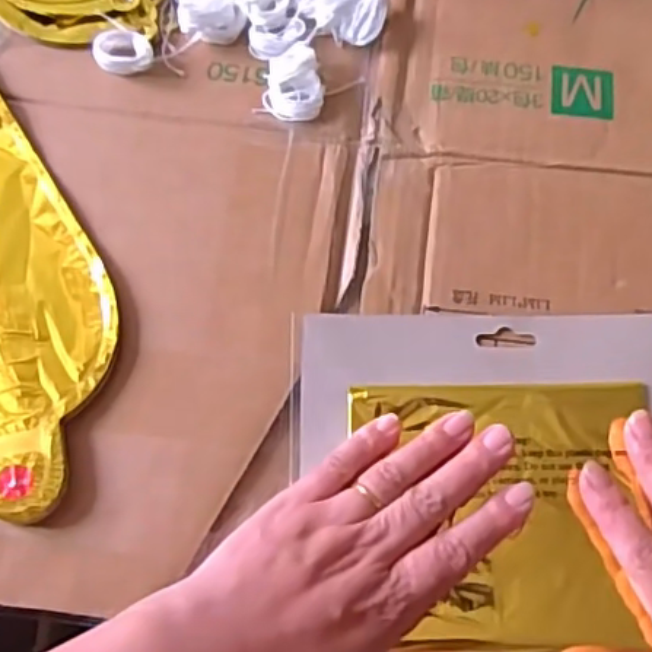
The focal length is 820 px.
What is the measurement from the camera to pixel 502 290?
397 millimetres

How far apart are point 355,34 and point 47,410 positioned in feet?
0.845

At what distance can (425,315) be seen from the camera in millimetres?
396

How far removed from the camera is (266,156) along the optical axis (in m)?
0.432

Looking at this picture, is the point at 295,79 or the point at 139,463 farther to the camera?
the point at 295,79

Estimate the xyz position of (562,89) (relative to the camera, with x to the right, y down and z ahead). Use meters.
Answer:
(0.129, -0.128, 0.442)

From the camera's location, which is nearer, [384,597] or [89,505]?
[384,597]

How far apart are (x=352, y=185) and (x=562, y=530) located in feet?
0.653

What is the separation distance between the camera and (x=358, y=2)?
45.2 cm

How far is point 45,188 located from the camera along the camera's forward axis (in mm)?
423

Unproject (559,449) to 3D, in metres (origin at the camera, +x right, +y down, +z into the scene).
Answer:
(0.105, 0.056, 0.363)

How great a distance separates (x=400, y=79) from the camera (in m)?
0.449

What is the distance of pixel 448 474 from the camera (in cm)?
34.8

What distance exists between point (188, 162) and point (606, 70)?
23.3 centimetres

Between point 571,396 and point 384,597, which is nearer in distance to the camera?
point 384,597

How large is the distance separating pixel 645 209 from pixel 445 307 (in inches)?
4.57

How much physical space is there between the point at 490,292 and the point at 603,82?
14.4 centimetres

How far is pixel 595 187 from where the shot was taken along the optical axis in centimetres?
41.4

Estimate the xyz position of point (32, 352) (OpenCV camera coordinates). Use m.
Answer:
(-0.136, 0.012, 0.386)

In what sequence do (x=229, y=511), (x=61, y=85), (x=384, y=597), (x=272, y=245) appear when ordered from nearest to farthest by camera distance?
(x=384, y=597) → (x=229, y=511) → (x=272, y=245) → (x=61, y=85)

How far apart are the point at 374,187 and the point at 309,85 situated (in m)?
0.068

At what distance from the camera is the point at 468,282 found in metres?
0.400

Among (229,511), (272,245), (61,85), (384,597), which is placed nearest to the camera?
(384,597)
